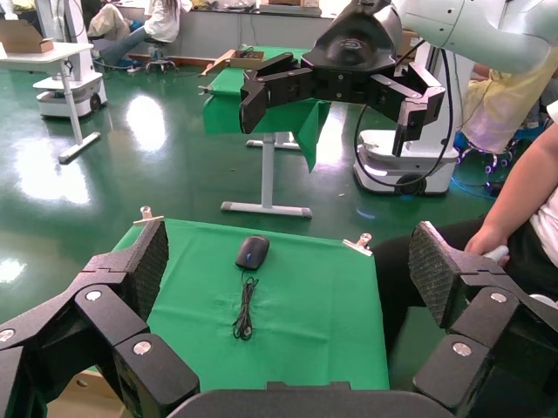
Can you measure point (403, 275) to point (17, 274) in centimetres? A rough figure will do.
184 cm or so.

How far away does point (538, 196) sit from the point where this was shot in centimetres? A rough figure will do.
Close to 77 cm.

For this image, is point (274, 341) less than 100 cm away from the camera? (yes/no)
Yes

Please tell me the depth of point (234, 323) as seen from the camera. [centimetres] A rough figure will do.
Roughly 70 cm from the viewpoint.

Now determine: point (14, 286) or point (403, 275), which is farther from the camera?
Point (14, 286) is farther.

